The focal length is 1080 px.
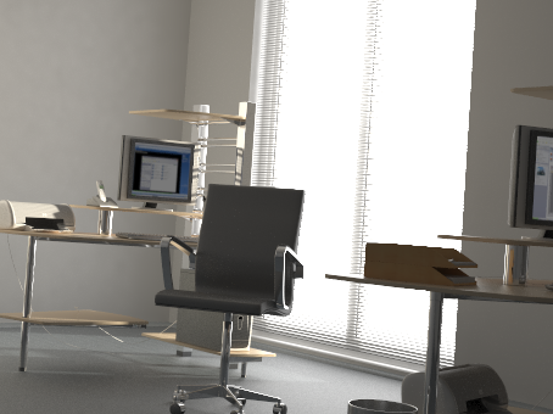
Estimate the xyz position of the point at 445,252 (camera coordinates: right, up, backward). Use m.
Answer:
(0.57, -0.15, -3.75)

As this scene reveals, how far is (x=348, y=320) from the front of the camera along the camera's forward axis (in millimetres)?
6898

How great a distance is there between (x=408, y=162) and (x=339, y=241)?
768mm

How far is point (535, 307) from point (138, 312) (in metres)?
3.35

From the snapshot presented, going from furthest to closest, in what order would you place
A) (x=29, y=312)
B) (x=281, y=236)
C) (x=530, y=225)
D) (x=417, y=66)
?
1. (x=417, y=66)
2. (x=29, y=312)
3. (x=281, y=236)
4. (x=530, y=225)

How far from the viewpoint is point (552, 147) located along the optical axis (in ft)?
13.4

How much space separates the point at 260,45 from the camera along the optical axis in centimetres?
775

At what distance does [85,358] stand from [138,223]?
6.50 ft

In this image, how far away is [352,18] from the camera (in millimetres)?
7203

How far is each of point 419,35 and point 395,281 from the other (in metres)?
3.51

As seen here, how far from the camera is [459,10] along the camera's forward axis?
6.51 meters

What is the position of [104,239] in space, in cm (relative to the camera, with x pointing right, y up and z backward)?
(-88, -17, -548)

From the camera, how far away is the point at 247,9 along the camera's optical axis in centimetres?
777

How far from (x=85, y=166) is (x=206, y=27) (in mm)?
1419

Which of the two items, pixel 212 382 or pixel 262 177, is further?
pixel 262 177

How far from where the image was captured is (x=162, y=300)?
4729 millimetres

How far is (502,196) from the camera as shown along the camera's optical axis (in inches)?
235

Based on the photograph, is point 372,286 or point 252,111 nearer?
point 252,111

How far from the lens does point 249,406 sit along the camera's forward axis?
17.0ft

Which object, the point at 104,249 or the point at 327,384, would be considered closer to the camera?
the point at 327,384

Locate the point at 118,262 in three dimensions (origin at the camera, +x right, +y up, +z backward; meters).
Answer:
(-1.17, -0.41, -7.99)

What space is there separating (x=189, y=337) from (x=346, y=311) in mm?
1288

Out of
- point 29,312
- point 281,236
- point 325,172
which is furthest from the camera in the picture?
point 325,172
